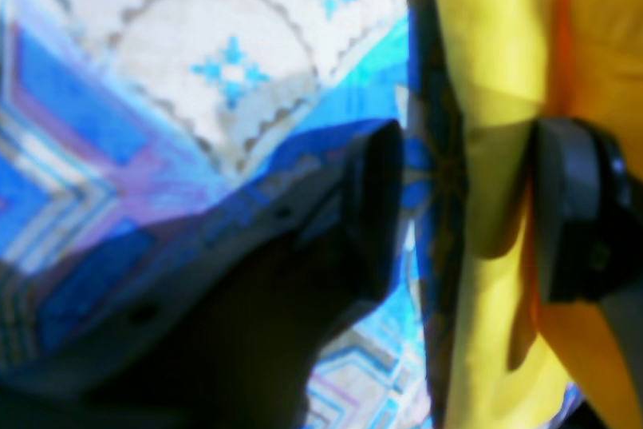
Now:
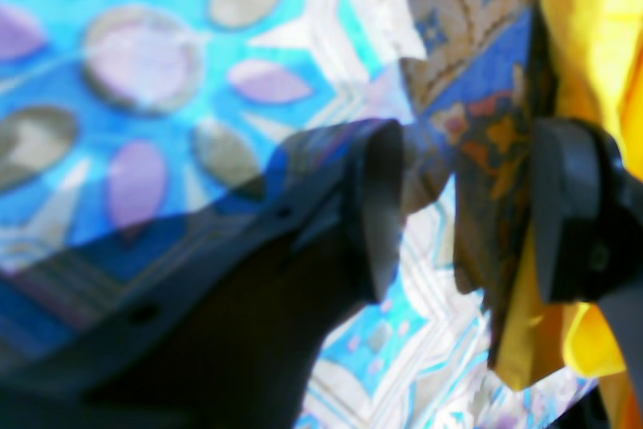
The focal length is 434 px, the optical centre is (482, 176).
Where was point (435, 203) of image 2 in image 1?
hidden
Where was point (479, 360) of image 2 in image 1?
out of view
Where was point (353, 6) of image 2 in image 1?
[56, 64]
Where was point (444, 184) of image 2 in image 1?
hidden
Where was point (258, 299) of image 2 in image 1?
on the gripper
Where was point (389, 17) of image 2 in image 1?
[140, 67]
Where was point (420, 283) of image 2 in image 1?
hidden
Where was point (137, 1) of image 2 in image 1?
out of view
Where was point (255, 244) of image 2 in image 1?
on the gripper
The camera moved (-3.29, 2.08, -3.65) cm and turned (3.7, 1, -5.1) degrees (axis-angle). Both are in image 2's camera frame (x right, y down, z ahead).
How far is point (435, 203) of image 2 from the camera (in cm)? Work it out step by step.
In image 1: hidden, so can't triangulate
Estimated depth ~ 13.2 cm
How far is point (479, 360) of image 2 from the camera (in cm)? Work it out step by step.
In image 1: out of view, so can't triangulate
Estimated depth ~ 17.1 cm
